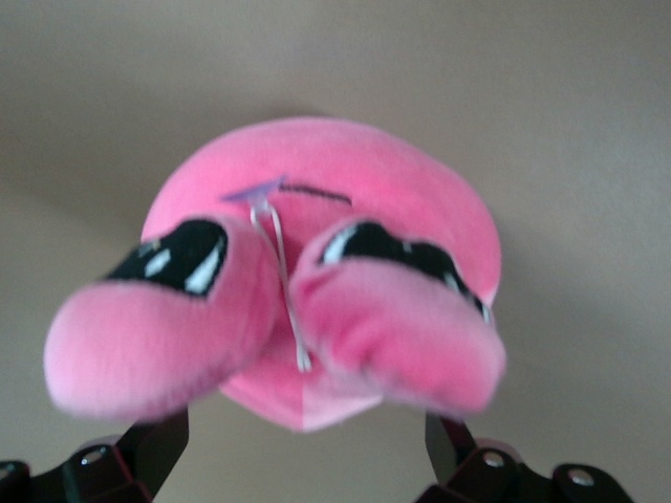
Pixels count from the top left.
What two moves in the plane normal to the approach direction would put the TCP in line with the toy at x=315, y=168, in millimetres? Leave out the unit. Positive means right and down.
(+2, -92)
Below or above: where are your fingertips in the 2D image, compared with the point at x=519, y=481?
above
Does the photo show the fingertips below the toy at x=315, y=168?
yes
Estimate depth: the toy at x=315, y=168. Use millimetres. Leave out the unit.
150
